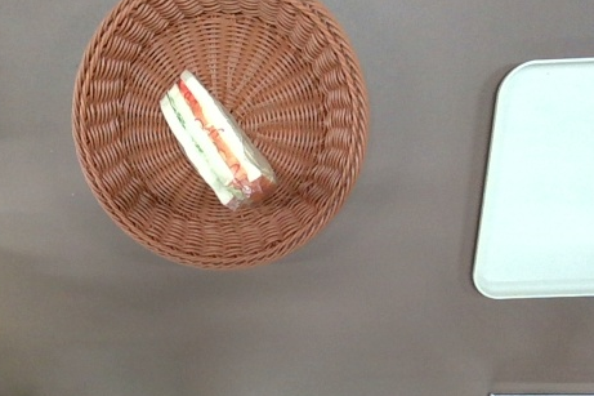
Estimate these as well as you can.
In the photo, does the tray seen at [570, 177] lie right or left of the sandwich?
(1) left
(2) right
Answer:
2
To get to the basket seen at [134, 177] in this view, which way must the tray seen at [570, 177] slide, left or right?
(1) left
(2) right
Answer:
1
Please say whether the sandwich is too wide for gripper fingers that open to 1 inch.
(1) No
(2) Yes
Answer:
2
